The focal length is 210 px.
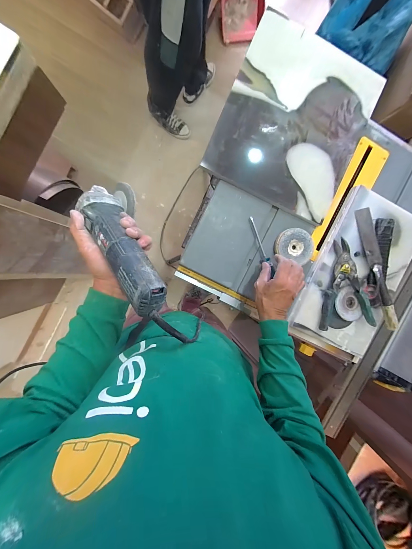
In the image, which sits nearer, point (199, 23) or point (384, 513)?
point (384, 513)

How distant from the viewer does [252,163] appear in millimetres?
527

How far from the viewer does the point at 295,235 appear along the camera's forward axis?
1.791 ft

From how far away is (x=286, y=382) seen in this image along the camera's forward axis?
40.2cm

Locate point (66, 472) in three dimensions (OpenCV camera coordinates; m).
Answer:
(-0.110, 0.156, 0.164)

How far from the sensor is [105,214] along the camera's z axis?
14.08 inches

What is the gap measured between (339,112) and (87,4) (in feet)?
5.403

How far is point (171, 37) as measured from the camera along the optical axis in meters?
0.785

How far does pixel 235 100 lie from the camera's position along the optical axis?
1.670ft

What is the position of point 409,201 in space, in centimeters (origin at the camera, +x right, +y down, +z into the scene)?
(57.1, -20.4, 58.6)

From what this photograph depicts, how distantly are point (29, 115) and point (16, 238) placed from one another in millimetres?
389

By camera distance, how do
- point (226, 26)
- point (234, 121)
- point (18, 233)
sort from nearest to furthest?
point (234, 121)
point (18, 233)
point (226, 26)

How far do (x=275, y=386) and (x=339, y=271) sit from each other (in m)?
0.330

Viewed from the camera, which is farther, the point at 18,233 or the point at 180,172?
the point at 180,172

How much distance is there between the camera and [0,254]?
692 millimetres

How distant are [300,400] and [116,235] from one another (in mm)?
436

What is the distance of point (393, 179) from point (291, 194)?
0.333 metres

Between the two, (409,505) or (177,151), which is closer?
(409,505)

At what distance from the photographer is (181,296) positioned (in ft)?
4.676

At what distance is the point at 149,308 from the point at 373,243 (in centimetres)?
58.7

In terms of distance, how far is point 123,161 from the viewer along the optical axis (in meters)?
1.340

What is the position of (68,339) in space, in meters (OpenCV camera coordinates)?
(-0.225, 0.106, 0.340)

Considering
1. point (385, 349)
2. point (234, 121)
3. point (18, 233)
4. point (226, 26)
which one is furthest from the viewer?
point (226, 26)
